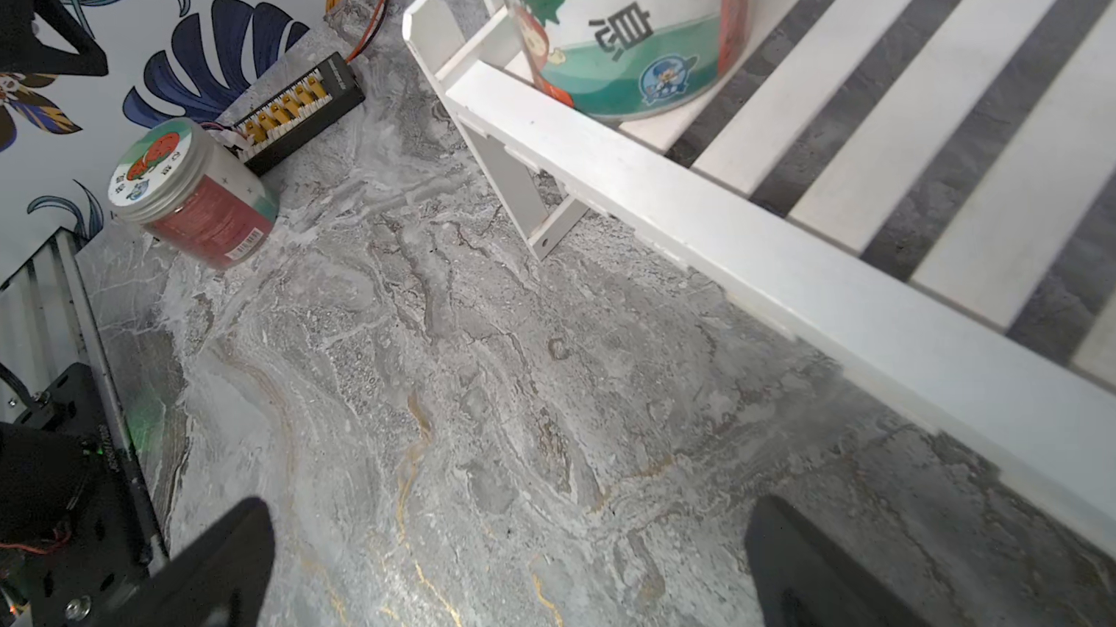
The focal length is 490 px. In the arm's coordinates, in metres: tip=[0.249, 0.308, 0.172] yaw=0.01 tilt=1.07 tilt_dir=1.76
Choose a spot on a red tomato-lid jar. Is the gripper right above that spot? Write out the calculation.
Red tomato-lid jar: at (182, 187)
Going straight down, the gripper lands at: (630, 568)
Error right in the picture: about -0.280 m
Error up in the picture: about 0.214 m
Picture right, in the arm's axes = (cos(yaw), sin(yaw)) = (cos(0.01), sin(0.01)) = (1.000, 0.010)
Picture up, in the arm's axes = (-sin(yaw), cos(yaw)) = (-0.010, 1.000)
Move = error right * picture right + error up * picture up = -0.280 * (1.000, 0.010) + 0.214 * (-0.010, 1.000) = (-0.282, 0.211) m
New position = tip + move = (0.249, 0.308) + (-0.282, 0.211) = (-0.033, 0.519) m
Length of the move = sqrt((-0.282)^2 + 0.211^2) = 0.352 m
Lined up (within 0.02 m)? 0.352 >= 0.02, so no
